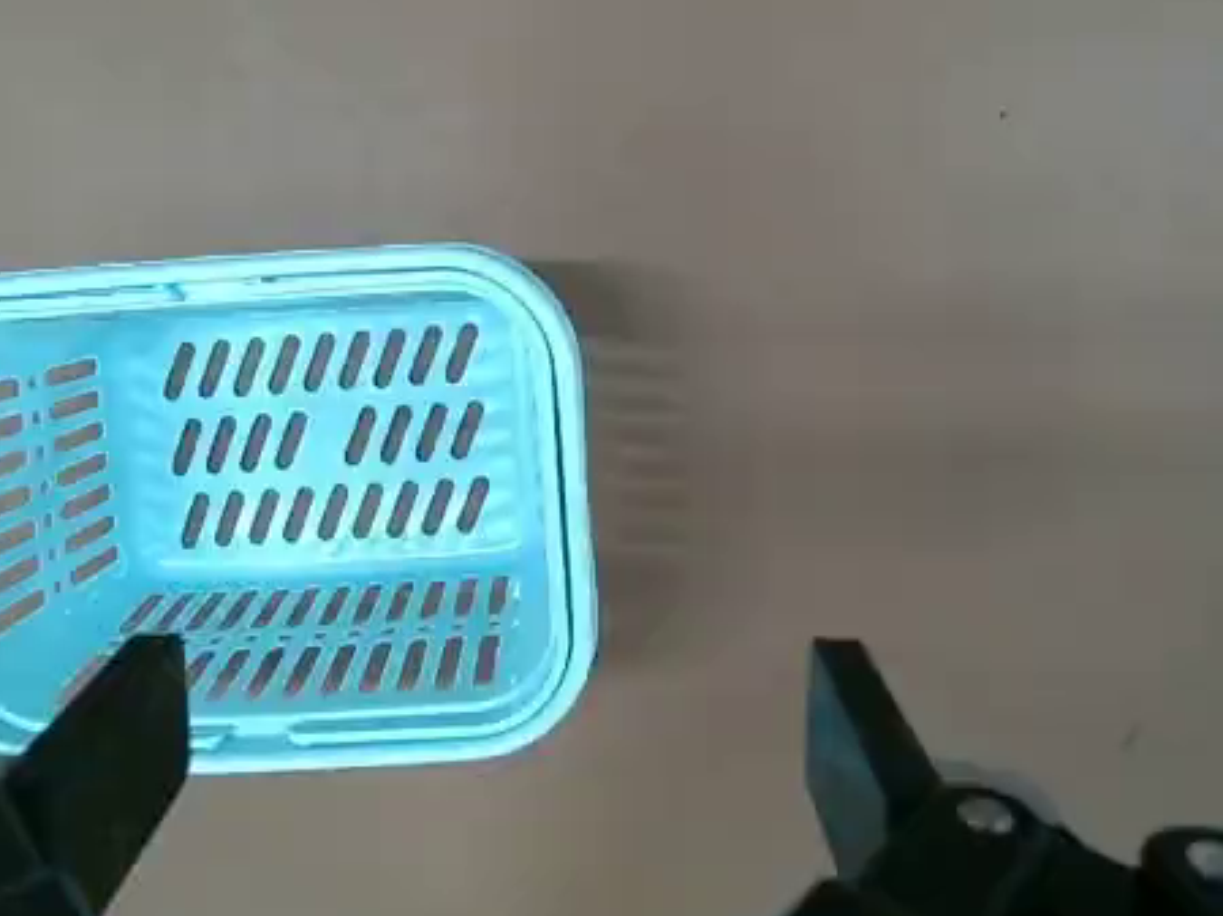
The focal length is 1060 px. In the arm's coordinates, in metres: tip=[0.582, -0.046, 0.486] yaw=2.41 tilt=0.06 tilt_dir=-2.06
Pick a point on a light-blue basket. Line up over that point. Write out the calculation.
Light-blue basket: pixel (229, 284)
Going straight down, the gripper lands at: (562, 383)
Error right in the image: about -0.148 m
Error up in the image: about 0.043 m
Image right, in the arm's axes = (cos(yaw), sin(yaw)) = (cos(2.41), sin(2.41)) = (-0.744, 0.668)
Image up, in the arm's axes = (-sin(yaw), cos(yaw)) = (-0.668, -0.744)
Move = error right * image right + error up * image up = -0.148 * (-0.744, 0.668) + 0.043 * (-0.668, -0.744) = (0.081, -0.131) m
Goal = tip + move = (0.582, -0.046) + (0.081, -0.131) = (0.663, -0.177) m
Length of the move = sqrt(0.081^2 + (-0.131)^2) = 0.154 m
Lined up already (within 0.02 m)? 0.154 >= 0.02, so no
